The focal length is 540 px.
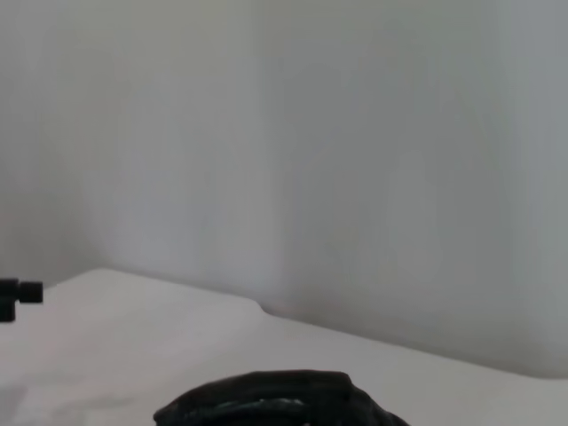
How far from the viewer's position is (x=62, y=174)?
3.138 ft

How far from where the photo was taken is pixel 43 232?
1.07 m

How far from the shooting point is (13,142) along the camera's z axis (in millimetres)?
1021

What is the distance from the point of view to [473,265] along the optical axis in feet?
1.69

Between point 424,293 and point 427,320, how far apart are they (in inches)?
1.24

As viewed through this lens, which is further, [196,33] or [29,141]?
[29,141]

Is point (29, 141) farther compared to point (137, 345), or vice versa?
point (29, 141)

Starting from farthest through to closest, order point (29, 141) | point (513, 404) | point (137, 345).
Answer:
point (29, 141) > point (137, 345) > point (513, 404)

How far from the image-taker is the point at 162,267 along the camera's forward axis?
0.86m

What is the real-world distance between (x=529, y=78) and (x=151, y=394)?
1.464ft

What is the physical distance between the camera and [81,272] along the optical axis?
1.03m

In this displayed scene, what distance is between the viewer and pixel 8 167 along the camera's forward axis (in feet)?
3.50

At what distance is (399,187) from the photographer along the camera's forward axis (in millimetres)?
538

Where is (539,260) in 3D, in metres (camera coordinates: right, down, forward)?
(0.217, 0.040, 0.472)

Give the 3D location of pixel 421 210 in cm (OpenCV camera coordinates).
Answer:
(12.9, -0.4, 53.2)

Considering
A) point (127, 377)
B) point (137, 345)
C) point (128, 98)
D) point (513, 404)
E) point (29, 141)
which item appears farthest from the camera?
point (29, 141)

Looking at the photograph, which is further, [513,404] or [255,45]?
[255,45]

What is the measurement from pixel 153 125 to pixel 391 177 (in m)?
0.38

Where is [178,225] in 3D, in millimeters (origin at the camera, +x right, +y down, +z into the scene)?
(-166, 17, 800)

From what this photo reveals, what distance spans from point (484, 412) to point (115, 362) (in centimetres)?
39.5

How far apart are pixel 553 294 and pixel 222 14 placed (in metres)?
0.45

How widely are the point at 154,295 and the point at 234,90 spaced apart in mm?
346

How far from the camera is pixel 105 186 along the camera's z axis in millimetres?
888
